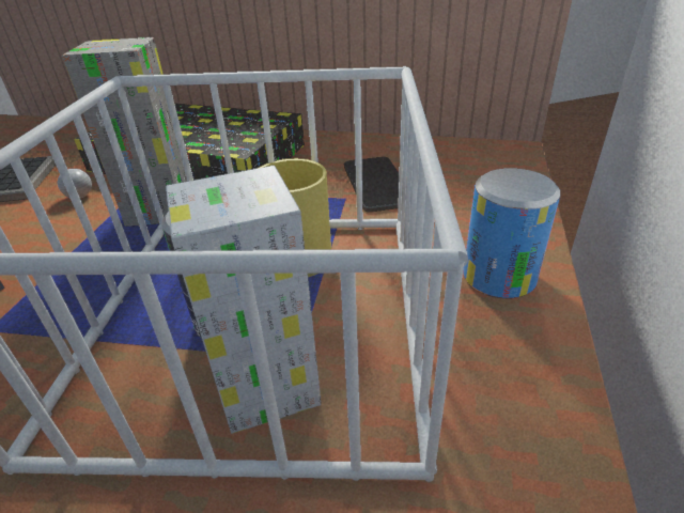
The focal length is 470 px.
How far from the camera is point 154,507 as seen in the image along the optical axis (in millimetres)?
311

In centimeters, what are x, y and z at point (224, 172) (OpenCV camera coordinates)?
(-16.4, -11.8, 65.3)

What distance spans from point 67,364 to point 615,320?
64.9cm

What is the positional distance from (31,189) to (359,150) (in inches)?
12.17

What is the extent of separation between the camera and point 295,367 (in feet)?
1.099

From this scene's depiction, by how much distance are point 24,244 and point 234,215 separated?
46.3cm

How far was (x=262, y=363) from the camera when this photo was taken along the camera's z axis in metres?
0.253

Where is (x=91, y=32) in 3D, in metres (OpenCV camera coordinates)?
(-0.498, -0.444, 0.924)

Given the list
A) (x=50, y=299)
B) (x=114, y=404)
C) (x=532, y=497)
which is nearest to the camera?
(x=50, y=299)

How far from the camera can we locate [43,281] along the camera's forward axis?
224 mm

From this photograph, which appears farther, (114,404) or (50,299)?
(114,404)

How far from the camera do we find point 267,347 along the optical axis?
0.315 metres

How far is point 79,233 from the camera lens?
59.7 cm

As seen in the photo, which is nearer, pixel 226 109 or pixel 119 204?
pixel 119 204

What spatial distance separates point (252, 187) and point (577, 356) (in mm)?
309

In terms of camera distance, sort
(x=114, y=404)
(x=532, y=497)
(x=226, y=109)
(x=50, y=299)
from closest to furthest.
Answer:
(x=50, y=299)
(x=114, y=404)
(x=532, y=497)
(x=226, y=109)

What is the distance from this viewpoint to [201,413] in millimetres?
369

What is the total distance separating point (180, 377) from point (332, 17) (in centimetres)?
72.6

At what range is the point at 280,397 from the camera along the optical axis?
347 mm

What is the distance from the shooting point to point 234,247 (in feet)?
0.864

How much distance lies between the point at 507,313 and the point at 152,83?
42.5cm

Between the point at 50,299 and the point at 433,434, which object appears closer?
the point at 50,299

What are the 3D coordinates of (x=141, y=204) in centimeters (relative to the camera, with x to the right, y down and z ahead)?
(-25.3, -6.5, 58.8)
